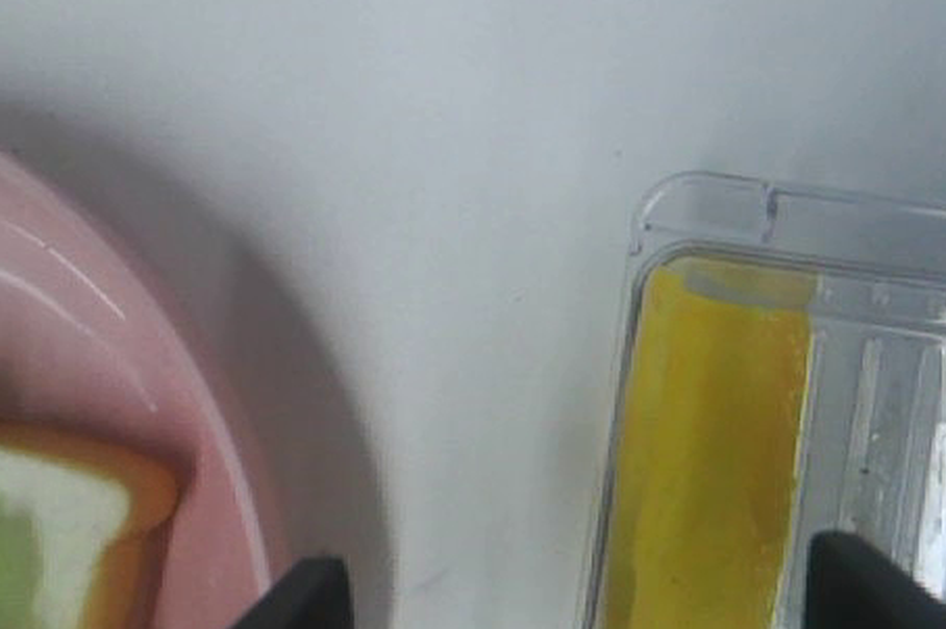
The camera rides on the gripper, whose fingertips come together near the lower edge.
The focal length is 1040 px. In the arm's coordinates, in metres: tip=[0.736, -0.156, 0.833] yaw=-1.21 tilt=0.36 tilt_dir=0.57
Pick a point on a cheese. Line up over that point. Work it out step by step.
Cheese: pixel (694, 492)
Spot straight below the gripper: (583, 503)
Gap right in the image ~ 0.020 m
Gap up in the image ~ 0.004 m
Image right, in the arm's axes = (cos(yaw), sin(yaw)) = (cos(-1.21), sin(-1.21)) = (0.353, -0.936)
Image up, in the arm's axes = (-sin(yaw), cos(yaw)) = (0.936, 0.353)
Move = gap right * image right + gap up * image up = 0.020 * (0.353, -0.936) + 0.004 * (0.936, 0.353) = (0.011, -0.017) m
Goal = tip + move = (0.736, -0.156) + (0.011, -0.017) = (0.747, -0.173) m
Distance to move = sqrt(0.011**2 + (-0.017)**2) = 0.02025 m
Lined up to begin with (within 0.02 m)? 0.02025 >= 0.02, so no
